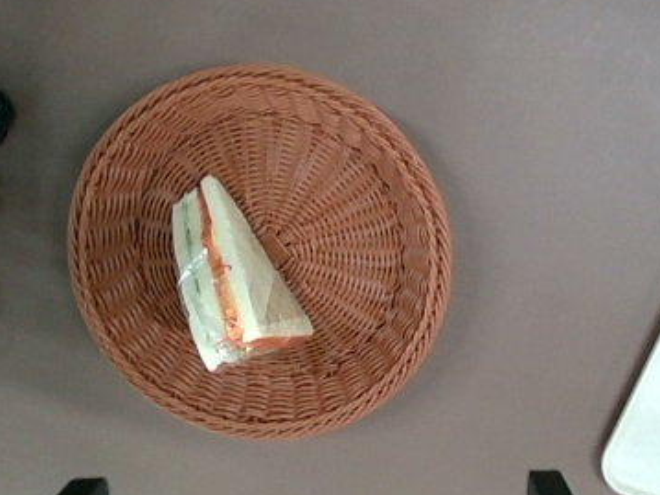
Question: Can I get the width of the sandwich at 230,276?
A: 75 mm
B: 158 mm
C: 690 mm
D: 330 mm
Answer: A

